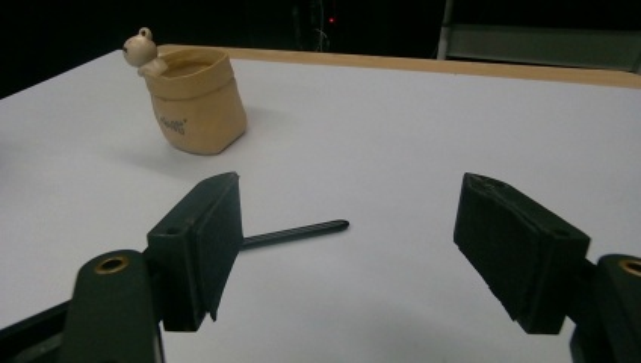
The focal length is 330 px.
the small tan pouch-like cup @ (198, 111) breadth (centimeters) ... 7.5
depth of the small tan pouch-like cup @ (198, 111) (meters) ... 0.275
